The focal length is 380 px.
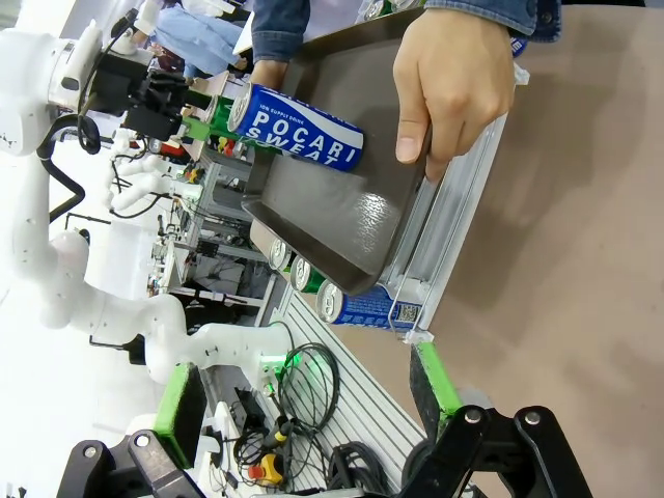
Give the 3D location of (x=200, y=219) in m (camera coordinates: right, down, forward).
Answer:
(-0.928, -0.270, 2.523)

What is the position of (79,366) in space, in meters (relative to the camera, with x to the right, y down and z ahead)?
(-1.466, 0.629, 1.765)

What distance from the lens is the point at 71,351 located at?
5.876 feet

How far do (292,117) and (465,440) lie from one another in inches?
12.18

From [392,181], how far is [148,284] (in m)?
2.475

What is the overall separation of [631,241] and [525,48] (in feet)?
0.972

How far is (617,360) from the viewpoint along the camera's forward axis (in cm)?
27.1

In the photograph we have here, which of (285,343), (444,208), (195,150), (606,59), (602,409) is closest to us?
(602,409)

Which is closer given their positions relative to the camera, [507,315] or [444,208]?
[507,315]

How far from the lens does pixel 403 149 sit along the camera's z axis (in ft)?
0.903

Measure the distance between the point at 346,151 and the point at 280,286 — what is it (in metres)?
2.554

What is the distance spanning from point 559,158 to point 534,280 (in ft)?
0.461

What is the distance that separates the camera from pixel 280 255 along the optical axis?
533 millimetres

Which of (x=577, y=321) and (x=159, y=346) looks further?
(x=159, y=346)

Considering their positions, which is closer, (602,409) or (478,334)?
(602,409)

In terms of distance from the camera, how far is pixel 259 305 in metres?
3.104

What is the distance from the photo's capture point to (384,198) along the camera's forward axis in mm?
343

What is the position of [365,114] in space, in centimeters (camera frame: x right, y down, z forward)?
(3.6, -15.7, 39.1)

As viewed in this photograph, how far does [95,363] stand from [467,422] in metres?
2.344

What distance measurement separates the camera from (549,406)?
31.8cm

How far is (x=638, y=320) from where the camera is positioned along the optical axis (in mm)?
261

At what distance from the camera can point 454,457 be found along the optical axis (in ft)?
0.257

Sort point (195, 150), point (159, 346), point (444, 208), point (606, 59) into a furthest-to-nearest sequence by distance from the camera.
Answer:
point (195, 150) > point (159, 346) > point (444, 208) > point (606, 59)
